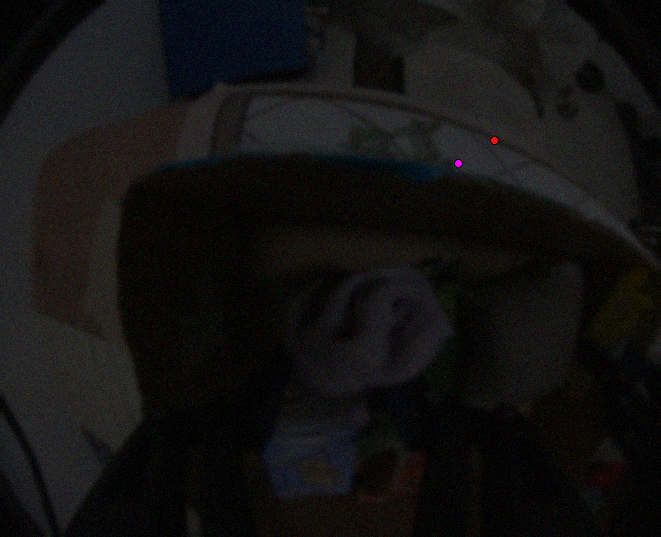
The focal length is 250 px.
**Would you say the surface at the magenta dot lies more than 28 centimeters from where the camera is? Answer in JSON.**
{"result": false}

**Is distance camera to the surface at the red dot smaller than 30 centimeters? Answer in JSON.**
{"result": true}

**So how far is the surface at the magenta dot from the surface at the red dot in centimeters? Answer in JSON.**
{"result_cm": 4.4}

